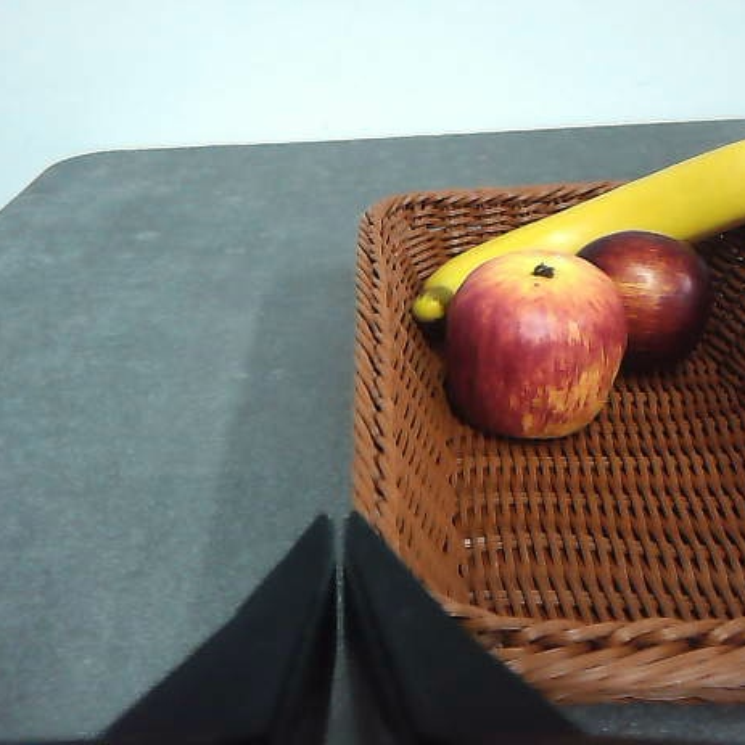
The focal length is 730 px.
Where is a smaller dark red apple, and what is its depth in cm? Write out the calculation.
Location: (658, 274)
Edges: (631, 230), (683, 357)
Span in pixels = √((683 - 631)² + (357 - 230)²) = 137 px
Physical span ≈ 5.9 cm
Depth = focal length × physical span / span in pixels = 730 × 5.9 / 137 = 31.4 cm
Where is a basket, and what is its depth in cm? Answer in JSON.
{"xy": [647, 555], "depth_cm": 25.1}
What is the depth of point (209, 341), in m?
0.402
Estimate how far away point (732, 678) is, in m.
0.162
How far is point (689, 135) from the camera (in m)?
0.660
